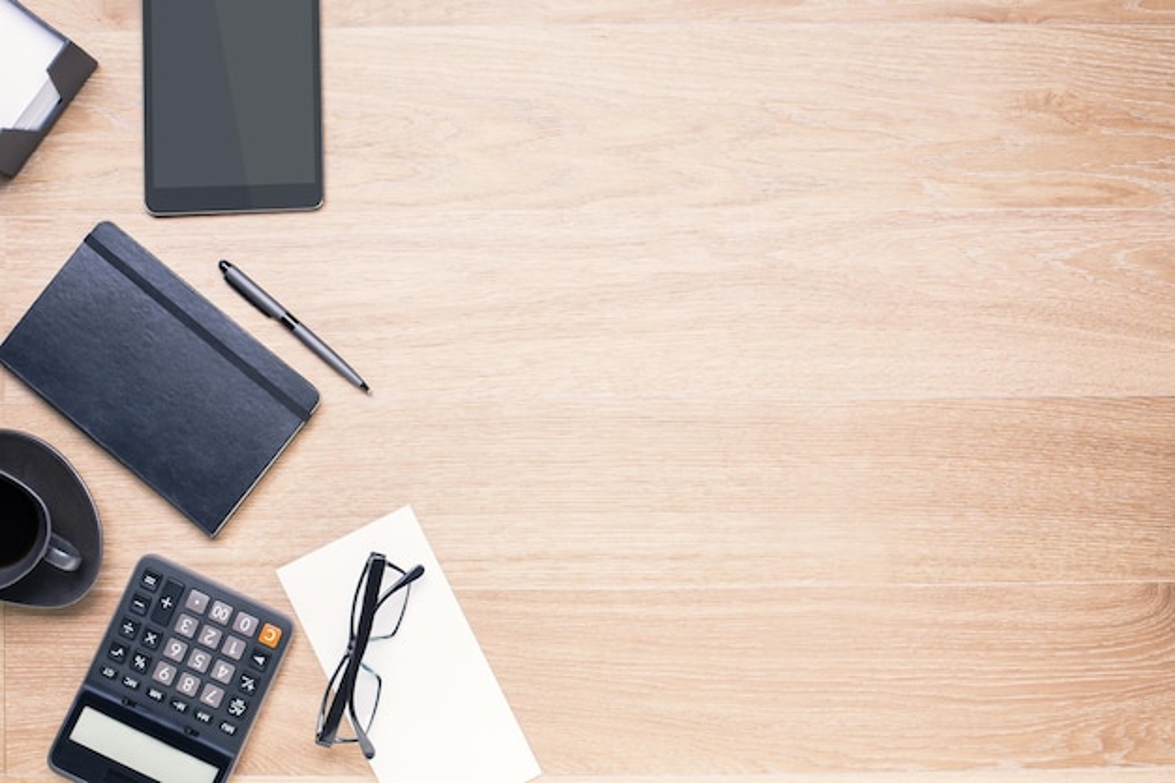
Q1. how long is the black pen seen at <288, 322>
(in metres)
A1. I'd guess 0.14 m.

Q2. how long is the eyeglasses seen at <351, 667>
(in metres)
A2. I'd guess 0.14 m.

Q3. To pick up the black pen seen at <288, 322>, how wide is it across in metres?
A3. 0.01 m wide.

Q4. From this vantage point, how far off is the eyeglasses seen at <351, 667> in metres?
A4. 1.28 m or so.

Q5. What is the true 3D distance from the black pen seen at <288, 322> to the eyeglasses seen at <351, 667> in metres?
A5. That's roughly 0.25 m.

